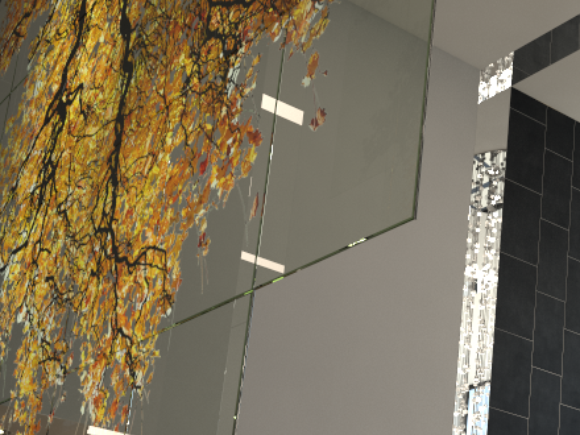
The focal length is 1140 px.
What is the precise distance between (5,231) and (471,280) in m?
4.64

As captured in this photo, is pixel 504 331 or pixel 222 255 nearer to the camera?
pixel 222 255

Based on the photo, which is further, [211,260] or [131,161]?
[131,161]

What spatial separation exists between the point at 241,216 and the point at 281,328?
458 centimetres

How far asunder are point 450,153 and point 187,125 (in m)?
5.49

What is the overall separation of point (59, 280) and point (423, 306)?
15.3 feet

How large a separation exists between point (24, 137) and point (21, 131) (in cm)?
6

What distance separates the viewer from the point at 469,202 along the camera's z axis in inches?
307

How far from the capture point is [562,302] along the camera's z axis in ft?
26.4

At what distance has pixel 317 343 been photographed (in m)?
6.77

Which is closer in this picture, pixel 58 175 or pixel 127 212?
pixel 127 212

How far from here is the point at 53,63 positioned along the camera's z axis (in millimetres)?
3546

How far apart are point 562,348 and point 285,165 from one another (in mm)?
6261

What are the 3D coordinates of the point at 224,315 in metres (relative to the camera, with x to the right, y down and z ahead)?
(-0.12, 0.18, 2.06)

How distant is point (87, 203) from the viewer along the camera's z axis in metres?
2.90

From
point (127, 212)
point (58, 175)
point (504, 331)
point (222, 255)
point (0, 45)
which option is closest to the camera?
point (222, 255)

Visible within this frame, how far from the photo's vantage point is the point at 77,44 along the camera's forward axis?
339 cm

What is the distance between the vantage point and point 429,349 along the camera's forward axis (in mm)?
7236

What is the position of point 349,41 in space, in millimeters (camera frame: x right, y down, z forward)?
(103, -291, 1980)

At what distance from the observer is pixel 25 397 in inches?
113

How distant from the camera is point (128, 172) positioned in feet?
8.91

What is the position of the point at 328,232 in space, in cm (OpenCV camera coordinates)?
(6, 3, 184)

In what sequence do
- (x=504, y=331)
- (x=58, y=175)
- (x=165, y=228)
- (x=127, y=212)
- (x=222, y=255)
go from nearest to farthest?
1. (x=222, y=255)
2. (x=165, y=228)
3. (x=127, y=212)
4. (x=58, y=175)
5. (x=504, y=331)
